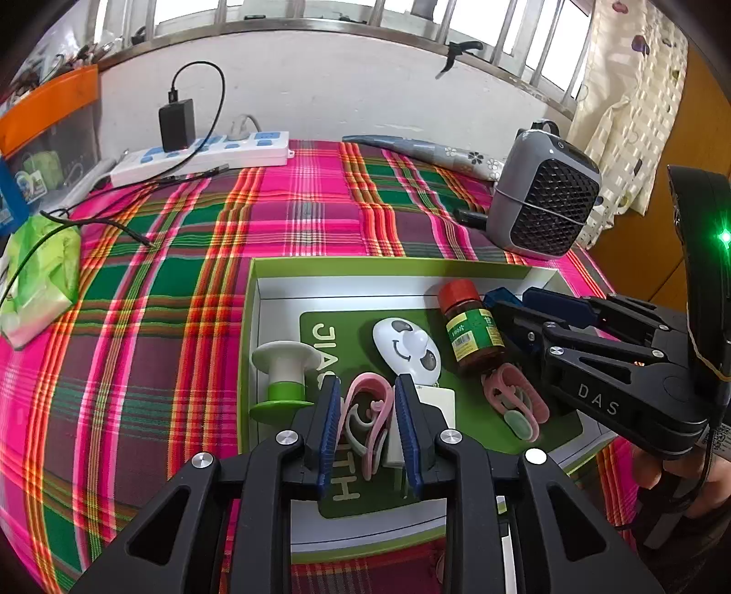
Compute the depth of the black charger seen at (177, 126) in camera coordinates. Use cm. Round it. Around 23 cm.
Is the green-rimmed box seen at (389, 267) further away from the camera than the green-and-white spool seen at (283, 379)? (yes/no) Yes
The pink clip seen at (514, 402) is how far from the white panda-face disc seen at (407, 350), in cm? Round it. ~7 cm
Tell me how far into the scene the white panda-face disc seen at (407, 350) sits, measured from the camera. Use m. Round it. Looks like 0.14 m.
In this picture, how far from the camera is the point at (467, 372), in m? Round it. Looks like 0.16 m.
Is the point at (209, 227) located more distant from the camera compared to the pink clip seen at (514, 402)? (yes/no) Yes
